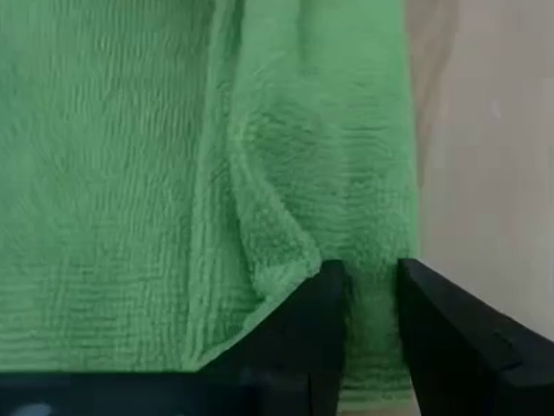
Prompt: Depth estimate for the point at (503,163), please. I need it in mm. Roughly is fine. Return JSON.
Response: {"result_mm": 138}

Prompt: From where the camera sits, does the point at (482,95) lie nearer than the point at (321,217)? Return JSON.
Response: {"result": false}

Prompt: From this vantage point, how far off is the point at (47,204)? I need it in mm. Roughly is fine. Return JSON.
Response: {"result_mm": 127}

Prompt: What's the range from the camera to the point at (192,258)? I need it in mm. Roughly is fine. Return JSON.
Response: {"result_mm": 122}

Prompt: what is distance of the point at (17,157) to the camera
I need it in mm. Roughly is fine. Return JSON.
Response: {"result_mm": 130}

